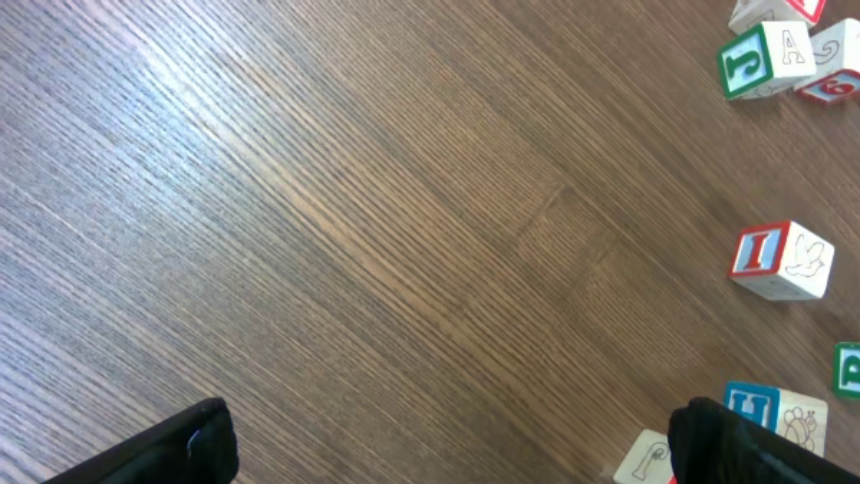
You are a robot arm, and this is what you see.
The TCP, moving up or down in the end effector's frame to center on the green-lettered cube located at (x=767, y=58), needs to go 6.1 cm up.
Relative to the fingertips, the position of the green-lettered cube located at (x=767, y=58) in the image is higher.
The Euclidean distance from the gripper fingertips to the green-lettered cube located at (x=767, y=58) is 25.0 cm.
